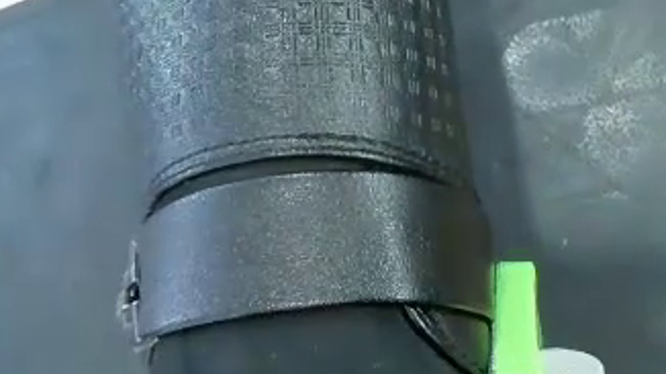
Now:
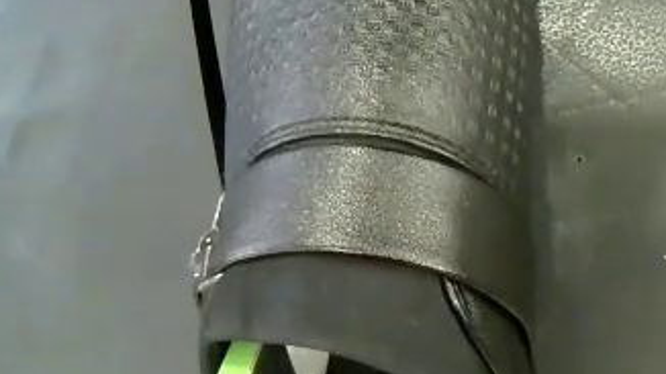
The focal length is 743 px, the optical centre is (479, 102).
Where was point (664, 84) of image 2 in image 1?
[566, 107]
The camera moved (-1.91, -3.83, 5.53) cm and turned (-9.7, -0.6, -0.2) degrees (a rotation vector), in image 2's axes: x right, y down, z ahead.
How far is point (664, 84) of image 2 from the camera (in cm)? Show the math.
Same point in image 1: (566, 107)
Lens distortion: small
With the camera's turn undone = (566, 107) rotated by (9.7, 0.6, 0.2) degrees = (575, -20)
Shift in y = -20 - 84 = -104 px
Pixels from centre = -20 - 102 = -122 px
Depth = (focal length × move down - pixels from centre × move ahead) / shift = (743 × (-3.83) - (-122) × 5.53) / (-104) = (-2845.69 - (-674.66)) / (-104) = -2171.03 / (-104) = 20.9 cm
